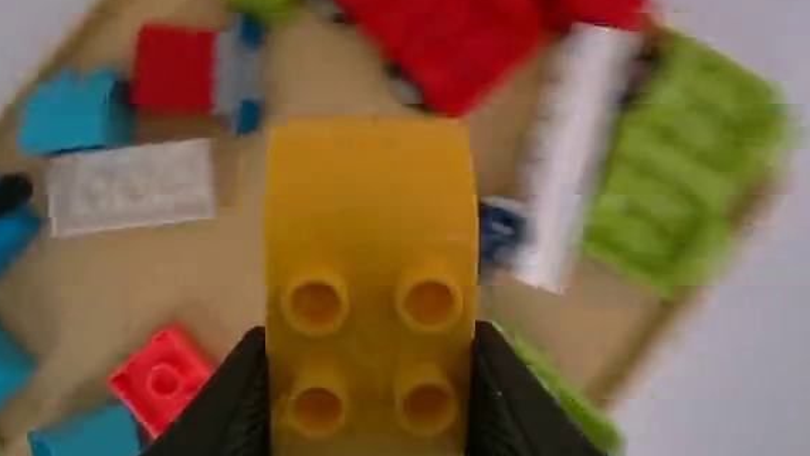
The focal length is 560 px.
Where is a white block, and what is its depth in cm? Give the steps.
Pixel: (146, 185)
Edges: (49, 197), (212, 177)
Apparent size = √((212 - 49)² + (197 - 177)²) = 164 px
True size ≈ 6.5 cm
Distance from the camera = focal length × true size / apparent size = 560 × 6.5 / 164 = 22.2 cm
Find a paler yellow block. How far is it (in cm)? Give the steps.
Pixel: (370, 198)
Edges: (267, 291), (475, 291)
Apparent size = 475 - 267 = 208 px
True size ≈ 3.1 cm
Distance from the camera = focal length × true size / apparent size = 560 × 3.1 / 208 = 8.3 cm
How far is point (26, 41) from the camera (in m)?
0.236
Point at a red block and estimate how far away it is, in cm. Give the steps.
Pixel: (162, 377)
Edges: (131, 409), (198, 348)
Apparent size = √((198 - 131)² + (409 - 348)²) = 91 px
True size ≈ 3.4 cm
Distance from the camera = focal length × true size / apparent size = 560 × 3.4 / 91 = 20.9 cm
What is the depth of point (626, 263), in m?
0.211
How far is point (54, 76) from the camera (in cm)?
23.4
